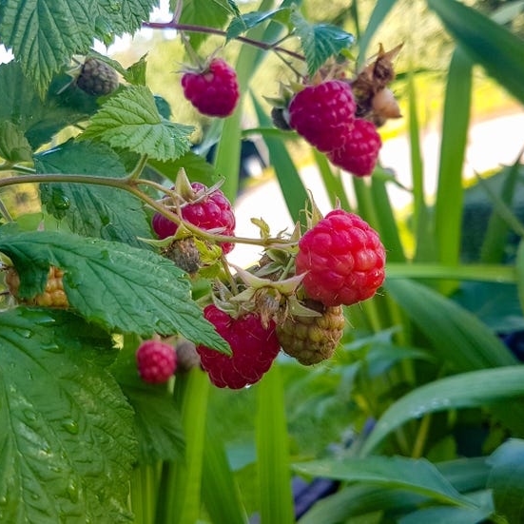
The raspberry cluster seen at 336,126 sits 29 centimetres from the camera.
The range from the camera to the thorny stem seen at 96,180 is 20 centimetres.
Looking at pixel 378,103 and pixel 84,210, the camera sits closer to pixel 84,210.
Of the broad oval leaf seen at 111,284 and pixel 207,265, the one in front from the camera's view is the broad oval leaf seen at 111,284.
